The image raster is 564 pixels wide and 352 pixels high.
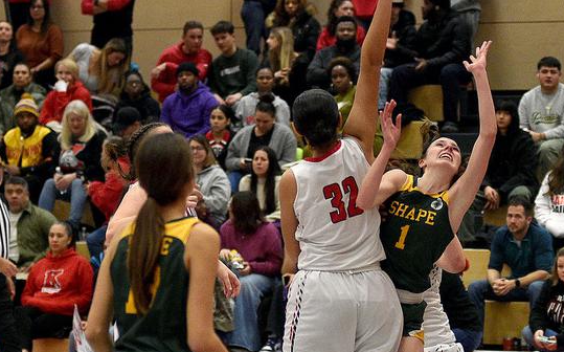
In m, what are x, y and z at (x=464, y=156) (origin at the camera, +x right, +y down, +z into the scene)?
(1.86, -0.20, 12.79)

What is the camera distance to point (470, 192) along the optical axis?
5710 mm

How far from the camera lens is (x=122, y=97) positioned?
579 inches

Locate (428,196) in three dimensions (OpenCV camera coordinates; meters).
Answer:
(0.66, 0.09, 5.66)

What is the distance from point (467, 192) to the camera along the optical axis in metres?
5.71

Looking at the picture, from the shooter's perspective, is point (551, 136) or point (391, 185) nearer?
point (391, 185)

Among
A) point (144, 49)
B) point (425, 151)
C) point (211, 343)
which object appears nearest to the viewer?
point (211, 343)

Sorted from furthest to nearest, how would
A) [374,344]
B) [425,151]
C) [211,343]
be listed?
1. [425,151]
2. [374,344]
3. [211,343]

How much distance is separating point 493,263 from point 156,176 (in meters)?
7.23

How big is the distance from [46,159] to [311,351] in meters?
8.97

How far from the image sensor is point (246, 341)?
11086 mm

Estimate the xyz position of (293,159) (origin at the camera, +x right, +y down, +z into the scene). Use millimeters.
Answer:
(118, -166, 12870)

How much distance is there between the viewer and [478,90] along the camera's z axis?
18.8ft

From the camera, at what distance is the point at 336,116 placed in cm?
528

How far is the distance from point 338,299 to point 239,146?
789cm

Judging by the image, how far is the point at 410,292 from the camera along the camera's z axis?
18.6 feet

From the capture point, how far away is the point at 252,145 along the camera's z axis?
509 inches

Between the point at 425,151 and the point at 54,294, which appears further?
the point at 54,294

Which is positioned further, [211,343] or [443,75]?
[443,75]

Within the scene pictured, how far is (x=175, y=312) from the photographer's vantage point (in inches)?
157

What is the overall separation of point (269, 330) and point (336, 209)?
5957mm

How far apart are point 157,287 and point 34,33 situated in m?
12.8

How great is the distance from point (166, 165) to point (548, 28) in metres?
12.2
